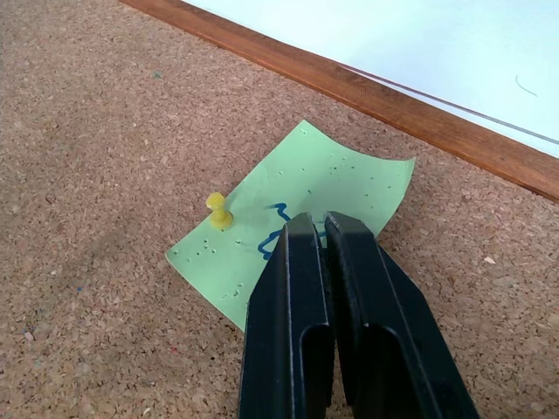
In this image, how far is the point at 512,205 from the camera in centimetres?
11.9

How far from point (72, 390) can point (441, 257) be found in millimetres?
114

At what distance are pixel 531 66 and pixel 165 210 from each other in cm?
18.4

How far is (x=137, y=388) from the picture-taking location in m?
0.091

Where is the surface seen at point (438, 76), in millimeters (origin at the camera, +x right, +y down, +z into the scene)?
(79, -64, 165)

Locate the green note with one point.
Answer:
(293, 215)

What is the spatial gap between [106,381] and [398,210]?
10.3 cm

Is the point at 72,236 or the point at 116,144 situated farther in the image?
the point at 116,144

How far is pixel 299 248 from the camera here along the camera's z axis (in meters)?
0.076

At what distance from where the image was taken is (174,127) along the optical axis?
0.469 ft

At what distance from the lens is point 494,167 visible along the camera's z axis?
12.6cm

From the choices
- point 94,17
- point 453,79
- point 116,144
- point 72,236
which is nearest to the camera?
point 72,236

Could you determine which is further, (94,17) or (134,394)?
(94,17)

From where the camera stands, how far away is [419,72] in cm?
16.7

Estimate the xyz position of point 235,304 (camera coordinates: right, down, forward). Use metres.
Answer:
(-0.012, 0.028, 0.102)

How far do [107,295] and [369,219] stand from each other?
0.285ft

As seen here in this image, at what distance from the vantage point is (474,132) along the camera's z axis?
13.3 cm

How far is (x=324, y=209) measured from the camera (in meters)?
0.118
